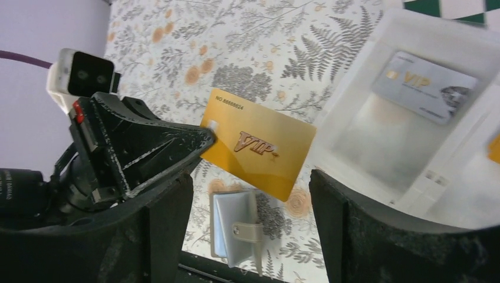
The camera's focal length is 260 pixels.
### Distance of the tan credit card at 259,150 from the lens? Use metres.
0.17 m.

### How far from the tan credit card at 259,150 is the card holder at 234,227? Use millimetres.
181 mm.

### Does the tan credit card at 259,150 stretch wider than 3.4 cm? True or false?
True.

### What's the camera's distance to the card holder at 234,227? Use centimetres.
32 cm.

